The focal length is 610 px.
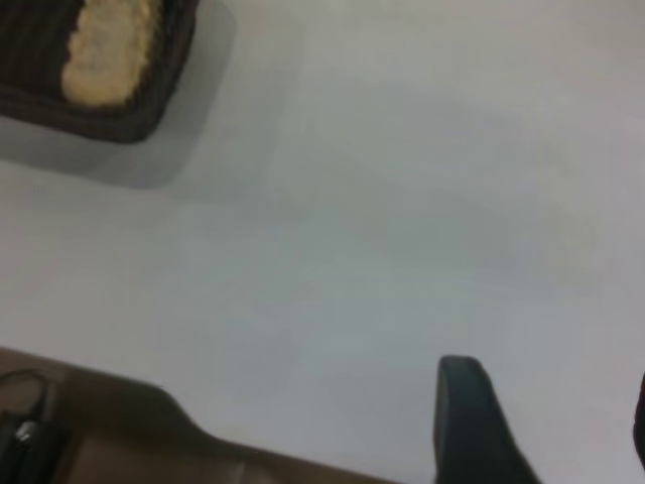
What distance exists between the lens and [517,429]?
1.393ft

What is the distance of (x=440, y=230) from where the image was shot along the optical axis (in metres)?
0.48

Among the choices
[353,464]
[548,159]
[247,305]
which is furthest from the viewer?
[548,159]

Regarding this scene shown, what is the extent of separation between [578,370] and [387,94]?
0.878 ft

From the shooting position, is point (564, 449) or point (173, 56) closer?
point (564, 449)

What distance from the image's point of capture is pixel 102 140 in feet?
1.66

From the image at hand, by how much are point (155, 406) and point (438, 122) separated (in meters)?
0.32

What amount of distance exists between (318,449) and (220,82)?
0.32 metres

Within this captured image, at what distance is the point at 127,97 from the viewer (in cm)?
43.5

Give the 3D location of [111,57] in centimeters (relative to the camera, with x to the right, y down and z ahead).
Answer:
(-15.1, -13.9, 45.3)

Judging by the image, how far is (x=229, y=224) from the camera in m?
0.48

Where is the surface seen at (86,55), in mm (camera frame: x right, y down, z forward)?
(-170, -141, 455)

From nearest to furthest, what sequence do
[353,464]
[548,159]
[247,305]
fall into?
[353,464], [247,305], [548,159]

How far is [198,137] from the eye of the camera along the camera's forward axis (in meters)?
0.51

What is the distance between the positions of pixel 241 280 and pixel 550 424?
242 millimetres

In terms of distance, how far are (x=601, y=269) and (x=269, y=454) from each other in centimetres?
28.1

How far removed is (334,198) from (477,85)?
6.47 inches

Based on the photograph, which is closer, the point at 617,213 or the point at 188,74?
the point at 617,213

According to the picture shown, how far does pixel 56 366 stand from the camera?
44.1 centimetres

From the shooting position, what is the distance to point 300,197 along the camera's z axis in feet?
1.61

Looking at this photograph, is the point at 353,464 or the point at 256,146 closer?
the point at 353,464

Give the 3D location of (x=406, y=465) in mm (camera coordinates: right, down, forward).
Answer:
(60, 147, 415)

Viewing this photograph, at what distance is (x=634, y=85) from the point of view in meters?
0.53
